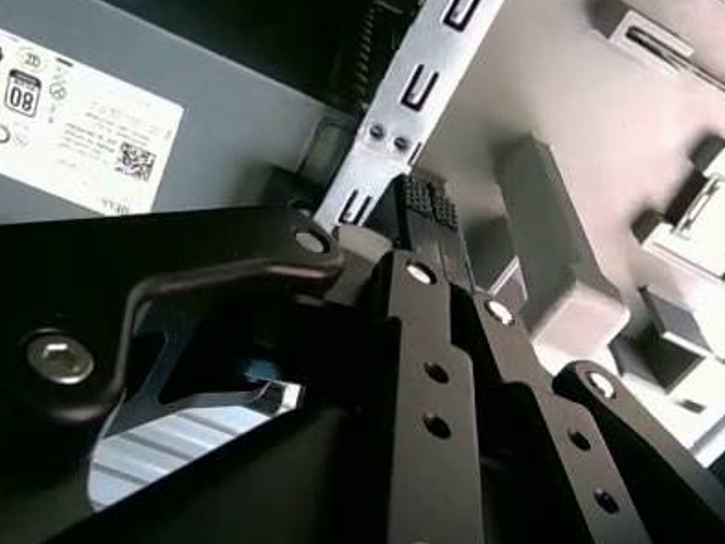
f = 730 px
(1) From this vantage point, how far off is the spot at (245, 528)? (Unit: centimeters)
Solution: 6.9
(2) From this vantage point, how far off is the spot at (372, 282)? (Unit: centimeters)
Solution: 13.0
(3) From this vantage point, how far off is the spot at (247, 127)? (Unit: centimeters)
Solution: 20.3
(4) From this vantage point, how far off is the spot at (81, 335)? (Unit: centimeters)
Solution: 7.7
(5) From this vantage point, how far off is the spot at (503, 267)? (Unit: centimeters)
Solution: 36.3
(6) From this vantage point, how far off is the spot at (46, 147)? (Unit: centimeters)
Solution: 21.0
